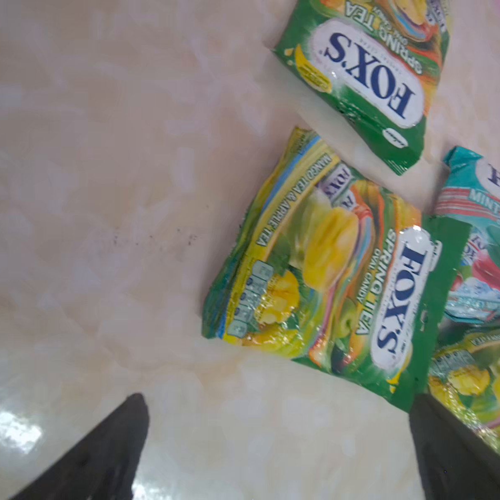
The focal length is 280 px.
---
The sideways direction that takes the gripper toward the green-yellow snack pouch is right.
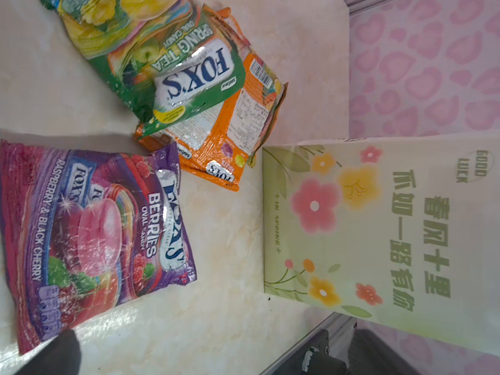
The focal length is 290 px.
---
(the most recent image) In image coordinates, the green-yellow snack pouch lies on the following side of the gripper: left.
